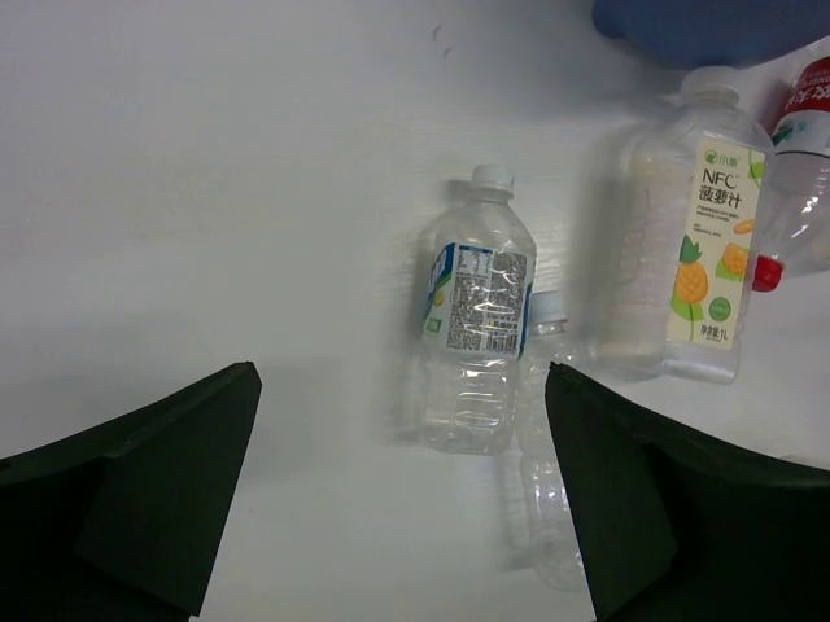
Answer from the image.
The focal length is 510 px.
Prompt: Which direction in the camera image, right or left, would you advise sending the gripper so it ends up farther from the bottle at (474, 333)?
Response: Left.

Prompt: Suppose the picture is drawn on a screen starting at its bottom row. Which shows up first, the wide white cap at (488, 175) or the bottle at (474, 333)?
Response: The bottle.

